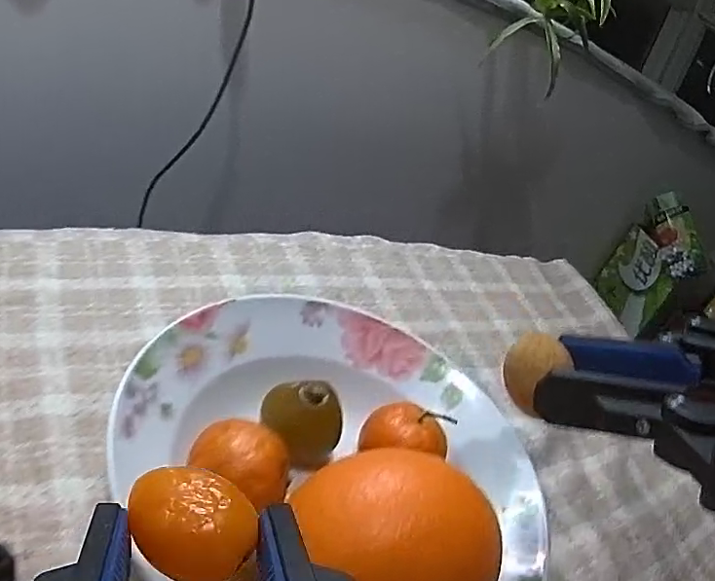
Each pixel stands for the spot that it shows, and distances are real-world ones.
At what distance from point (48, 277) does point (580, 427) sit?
0.790ft

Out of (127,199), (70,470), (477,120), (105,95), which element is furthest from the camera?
(477,120)

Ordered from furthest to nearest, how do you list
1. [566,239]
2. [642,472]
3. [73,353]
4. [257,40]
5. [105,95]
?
[566,239], [257,40], [105,95], [642,472], [73,353]

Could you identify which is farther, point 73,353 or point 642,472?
point 642,472

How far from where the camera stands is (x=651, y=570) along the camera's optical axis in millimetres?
280

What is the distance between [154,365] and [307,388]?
2.28 inches

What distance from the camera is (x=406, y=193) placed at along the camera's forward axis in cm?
62.0

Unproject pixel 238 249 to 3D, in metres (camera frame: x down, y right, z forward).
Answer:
(-0.024, -0.068, 0.342)

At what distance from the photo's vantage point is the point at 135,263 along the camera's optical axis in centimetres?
29.6

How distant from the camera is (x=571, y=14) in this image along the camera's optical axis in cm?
40.3

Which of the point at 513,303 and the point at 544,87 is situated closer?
the point at 513,303

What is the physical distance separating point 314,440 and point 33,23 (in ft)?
1.100

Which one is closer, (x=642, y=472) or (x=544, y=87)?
(x=642, y=472)

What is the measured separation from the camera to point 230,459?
17.9 centimetres

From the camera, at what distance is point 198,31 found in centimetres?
40.7

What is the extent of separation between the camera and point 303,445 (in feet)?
0.728

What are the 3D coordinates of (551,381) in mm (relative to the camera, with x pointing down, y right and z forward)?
(27, 65, 189)

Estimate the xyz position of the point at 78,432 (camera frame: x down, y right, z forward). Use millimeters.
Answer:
(53, -104, 204)

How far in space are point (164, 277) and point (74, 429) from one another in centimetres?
11.0

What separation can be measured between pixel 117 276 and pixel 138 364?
0.098 meters

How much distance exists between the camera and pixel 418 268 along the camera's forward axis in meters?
0.414

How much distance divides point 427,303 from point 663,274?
59.8 centimetres

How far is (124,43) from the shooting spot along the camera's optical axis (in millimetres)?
385
